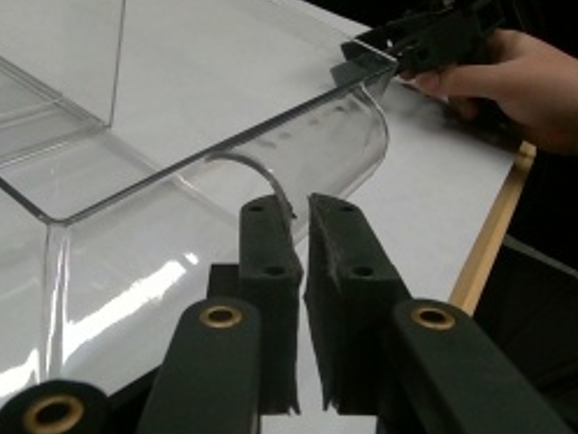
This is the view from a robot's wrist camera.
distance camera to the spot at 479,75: 39 centimetres.
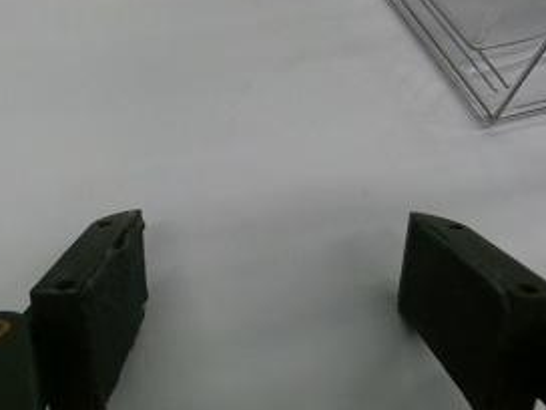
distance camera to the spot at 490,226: 13 centimetres.
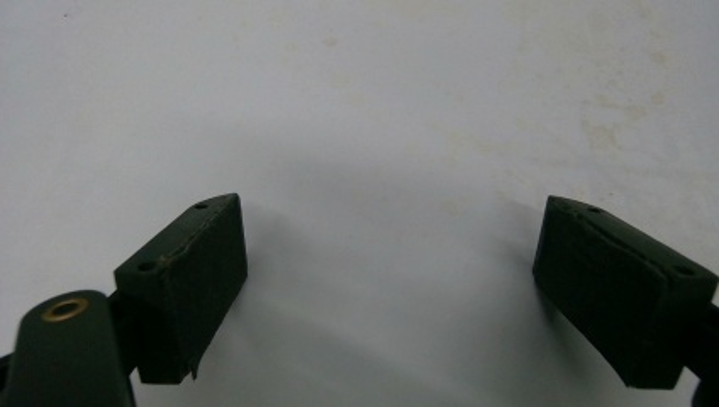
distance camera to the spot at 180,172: 12 centimetres.
